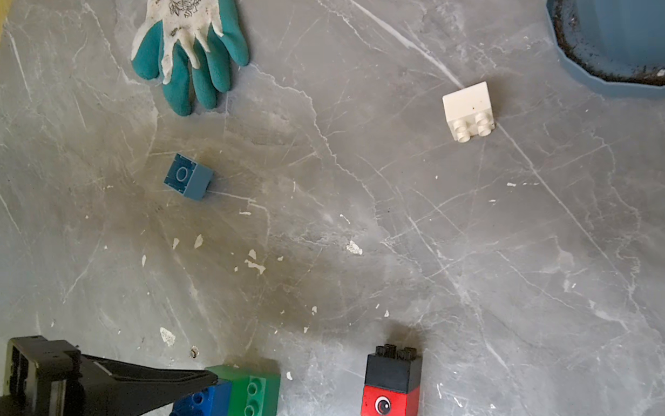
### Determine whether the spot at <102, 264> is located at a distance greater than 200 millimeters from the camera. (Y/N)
Y.

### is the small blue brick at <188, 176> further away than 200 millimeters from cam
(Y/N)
Y.

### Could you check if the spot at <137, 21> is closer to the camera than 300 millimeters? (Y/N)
N.

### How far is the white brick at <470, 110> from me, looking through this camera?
The white brick at <470, 110> appears at a camera distance of 252 millimeters.

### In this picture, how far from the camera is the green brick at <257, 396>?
Measured from the camera, the green brick at <257, 396> is 286 millimeters away.

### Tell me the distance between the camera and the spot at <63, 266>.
From the viewpoint of this photo, the spot at <63, 266> is 476 millimeters away.

